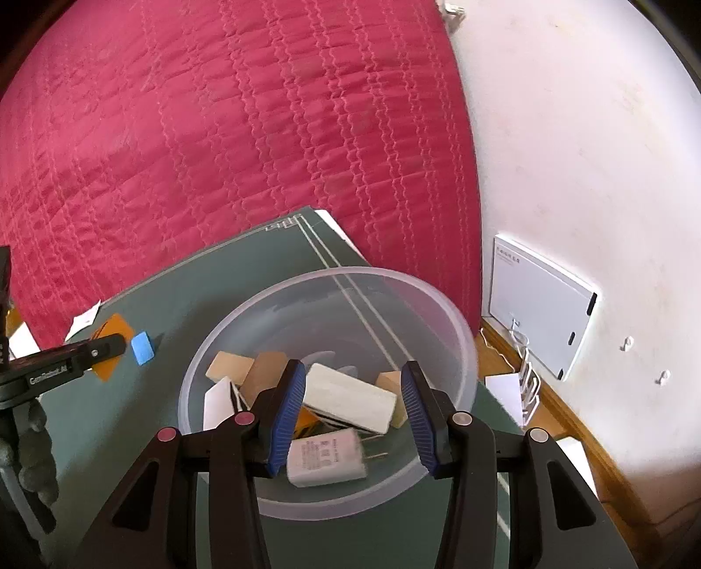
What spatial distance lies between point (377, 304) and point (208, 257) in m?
0.428

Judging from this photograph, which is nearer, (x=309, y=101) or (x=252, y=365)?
(x=252, y=365)

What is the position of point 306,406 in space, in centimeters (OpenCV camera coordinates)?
(-2.7, 6.7, 15.3)

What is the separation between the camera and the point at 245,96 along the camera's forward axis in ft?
1.462

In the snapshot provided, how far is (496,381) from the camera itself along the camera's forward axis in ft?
2.814

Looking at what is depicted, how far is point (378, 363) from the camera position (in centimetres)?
20.8

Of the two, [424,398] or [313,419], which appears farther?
[313,419]

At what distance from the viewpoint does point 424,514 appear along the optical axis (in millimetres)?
109

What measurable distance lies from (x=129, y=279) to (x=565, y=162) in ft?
3.656

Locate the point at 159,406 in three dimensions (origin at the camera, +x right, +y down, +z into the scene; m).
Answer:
(-0.198, 0.113, 0.208)

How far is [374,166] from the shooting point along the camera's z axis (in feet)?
2.009

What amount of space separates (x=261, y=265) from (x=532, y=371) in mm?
875

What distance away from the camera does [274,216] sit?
1.994ft

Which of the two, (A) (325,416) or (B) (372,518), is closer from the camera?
(B) (372,518)

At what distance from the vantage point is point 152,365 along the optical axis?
0.266 m

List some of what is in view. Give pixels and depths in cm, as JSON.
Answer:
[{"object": "white charger plug", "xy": [327, 458], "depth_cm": 13.2}, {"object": "bowl", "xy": [333, 274], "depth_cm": 27.1}, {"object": "white block", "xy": [351, 403], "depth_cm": 15.2}, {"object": "red quilted bedspread", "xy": [219, 131], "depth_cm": 46.7}]

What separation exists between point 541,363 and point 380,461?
0.833 m

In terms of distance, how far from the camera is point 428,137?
60.6cm
